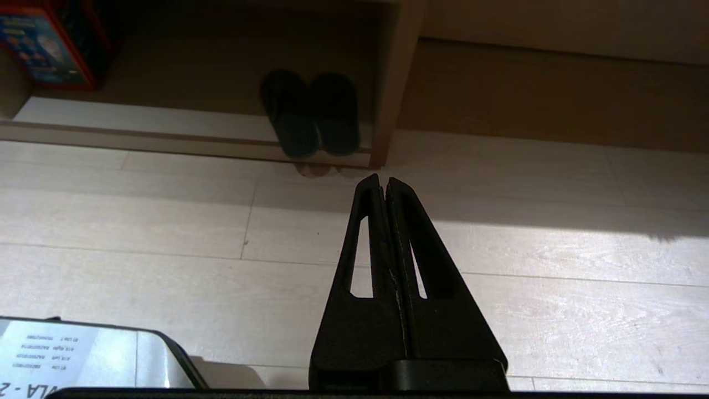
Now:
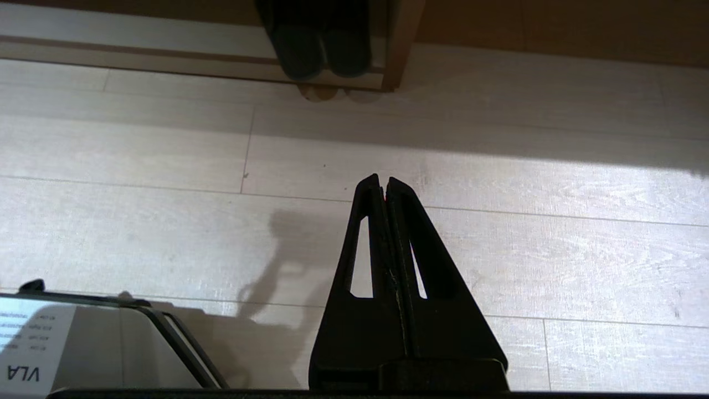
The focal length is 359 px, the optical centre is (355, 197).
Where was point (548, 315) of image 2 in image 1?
[537, 374]
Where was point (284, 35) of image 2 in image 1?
[285, 123]
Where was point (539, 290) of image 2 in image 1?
[524, 349]
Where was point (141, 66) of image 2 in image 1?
[158, 148]
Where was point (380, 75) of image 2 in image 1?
[367, 154]
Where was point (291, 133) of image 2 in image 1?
[288, 204]
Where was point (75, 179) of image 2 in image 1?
[86, 247]
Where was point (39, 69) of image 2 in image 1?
[67, 151]
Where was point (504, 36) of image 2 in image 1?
[472, 123]
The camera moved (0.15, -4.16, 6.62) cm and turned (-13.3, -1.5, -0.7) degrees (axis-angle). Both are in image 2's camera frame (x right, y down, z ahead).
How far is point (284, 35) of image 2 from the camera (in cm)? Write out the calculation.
Match in image 1: (285, 123)
Lens distortion: small
With the camera's turn undone = (285, 123) rotated by (13.3, 1.5, 0.7) degrees = (291, 30)
Disparity in x = 291 - 284 = 7 px, too small to triangulate
Estimated depth ~ 68.9 cm
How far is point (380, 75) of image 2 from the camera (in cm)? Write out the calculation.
Match in image 1: (367, 154)
Lens distortion: small
With the camera's turn undone = (367, 154) rotated by (13.3, 1.5, 0.7) degrees = (379, 66)
Disparity in y = 66 - 75 = -9 px, too small to triangulate
Estimated depth ~ 72.6 cm
